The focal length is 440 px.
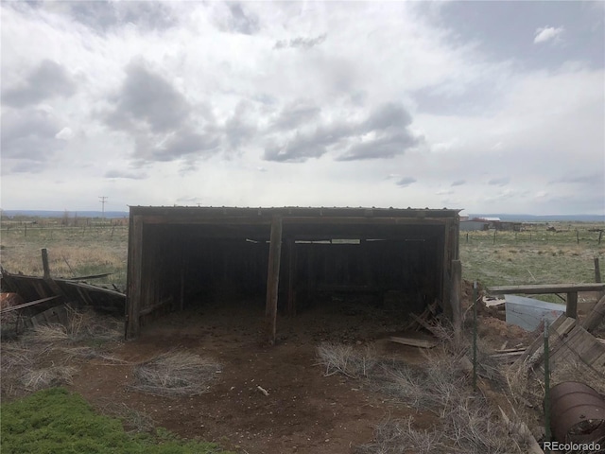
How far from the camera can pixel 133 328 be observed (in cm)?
935

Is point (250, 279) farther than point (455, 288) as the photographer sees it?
Yes

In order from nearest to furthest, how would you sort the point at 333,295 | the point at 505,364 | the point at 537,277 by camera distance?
the point at 505,364 → the point at 333,295 → the point at 537,277

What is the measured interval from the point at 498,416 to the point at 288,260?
7.04 m

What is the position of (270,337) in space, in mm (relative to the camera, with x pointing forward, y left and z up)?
(9047, 655, -2276)

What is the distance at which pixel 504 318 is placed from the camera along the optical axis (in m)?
11.4

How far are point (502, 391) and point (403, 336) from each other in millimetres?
3685

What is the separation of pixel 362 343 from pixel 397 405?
3.19m

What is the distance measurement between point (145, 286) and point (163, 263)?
0.95 m

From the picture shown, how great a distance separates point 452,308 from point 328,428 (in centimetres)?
447

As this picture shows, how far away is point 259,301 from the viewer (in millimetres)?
12633

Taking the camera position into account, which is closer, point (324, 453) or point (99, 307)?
point (324, 453)

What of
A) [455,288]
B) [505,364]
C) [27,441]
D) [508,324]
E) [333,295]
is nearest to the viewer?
[27,441]

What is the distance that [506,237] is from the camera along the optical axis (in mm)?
49875

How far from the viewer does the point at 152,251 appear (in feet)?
33.7

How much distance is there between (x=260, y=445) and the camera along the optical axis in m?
5.07

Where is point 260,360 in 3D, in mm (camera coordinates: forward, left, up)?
(8156, 784, -2492)

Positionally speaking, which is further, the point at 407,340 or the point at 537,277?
the point at 537,277

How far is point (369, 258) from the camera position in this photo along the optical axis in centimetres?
1235

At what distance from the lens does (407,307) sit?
37.7ft

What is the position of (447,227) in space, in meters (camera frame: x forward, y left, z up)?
(9.09, -3.01, -0.01)

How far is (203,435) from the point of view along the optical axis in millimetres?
5270

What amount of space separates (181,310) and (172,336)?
83.2 inches
